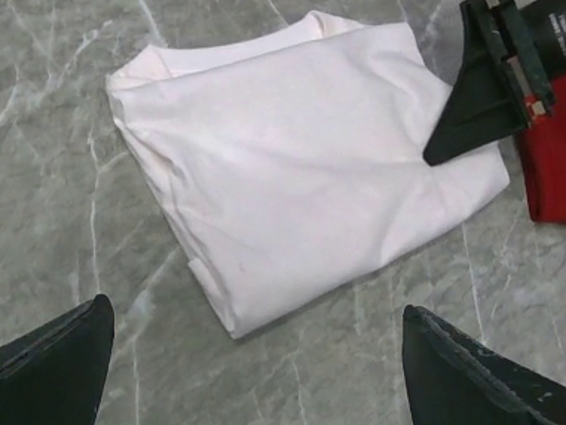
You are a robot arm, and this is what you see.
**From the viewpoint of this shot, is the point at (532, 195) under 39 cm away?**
Nope

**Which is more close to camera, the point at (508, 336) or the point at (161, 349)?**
point at (161, 349)

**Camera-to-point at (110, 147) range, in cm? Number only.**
39.4

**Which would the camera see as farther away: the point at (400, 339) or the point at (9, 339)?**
point at (400, 339)

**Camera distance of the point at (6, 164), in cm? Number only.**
36.4

